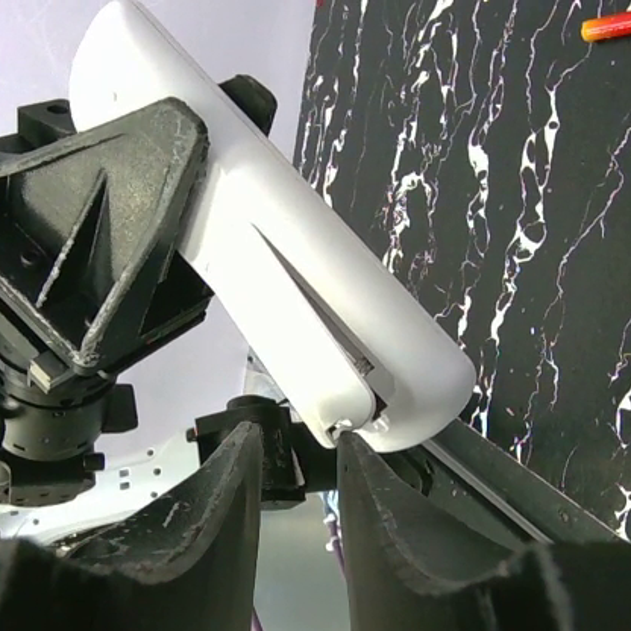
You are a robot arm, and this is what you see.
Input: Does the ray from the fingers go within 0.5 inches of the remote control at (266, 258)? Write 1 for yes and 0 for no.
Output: 0
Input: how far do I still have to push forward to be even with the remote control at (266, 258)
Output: Around 3.6 centimetres.
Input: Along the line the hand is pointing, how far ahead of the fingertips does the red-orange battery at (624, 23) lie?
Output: Around 24.3 centimetres.
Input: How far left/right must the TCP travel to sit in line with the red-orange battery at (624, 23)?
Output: Right by 16.5 centimetres.
